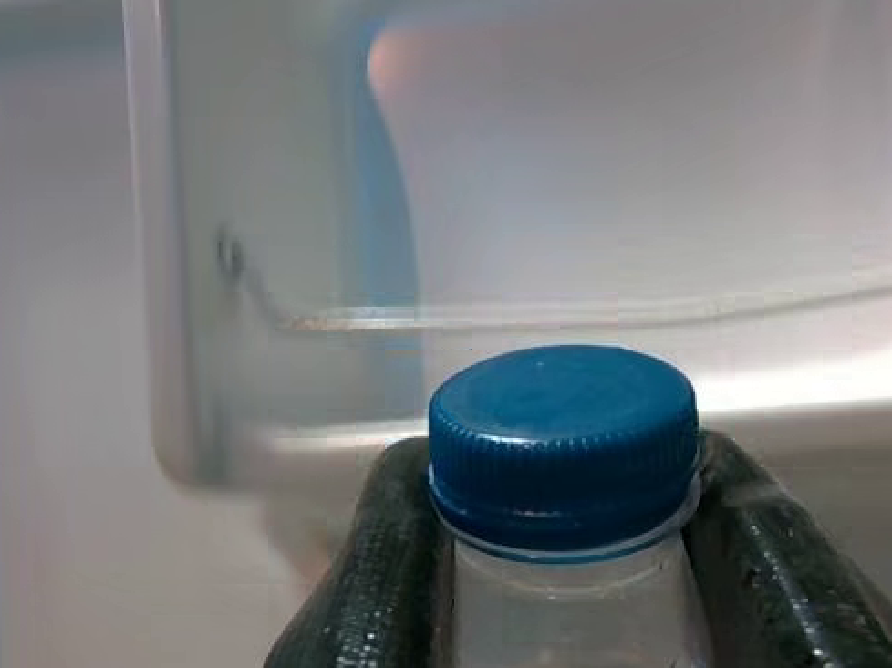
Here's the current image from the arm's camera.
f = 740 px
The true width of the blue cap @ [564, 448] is 2.8 cm.
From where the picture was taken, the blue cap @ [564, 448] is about 6.9 cm away.
